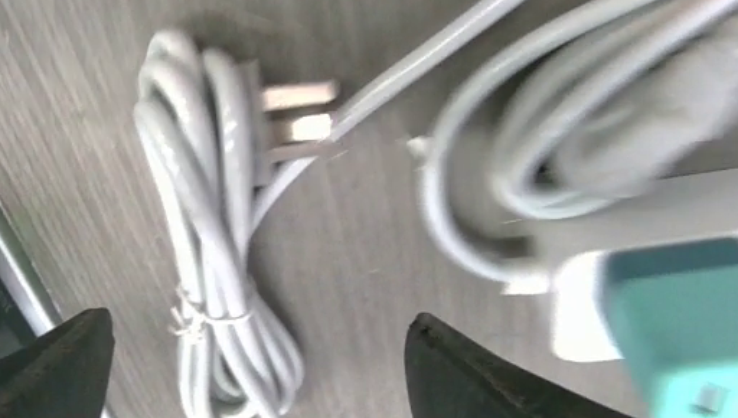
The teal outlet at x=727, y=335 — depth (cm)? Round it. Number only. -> 17
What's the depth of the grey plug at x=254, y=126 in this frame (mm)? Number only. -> 186
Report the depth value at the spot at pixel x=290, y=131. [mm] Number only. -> 197
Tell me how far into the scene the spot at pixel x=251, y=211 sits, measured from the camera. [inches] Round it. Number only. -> 8
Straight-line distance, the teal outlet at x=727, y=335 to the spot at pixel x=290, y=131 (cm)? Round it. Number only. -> 13
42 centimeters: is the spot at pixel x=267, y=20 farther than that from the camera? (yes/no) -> no
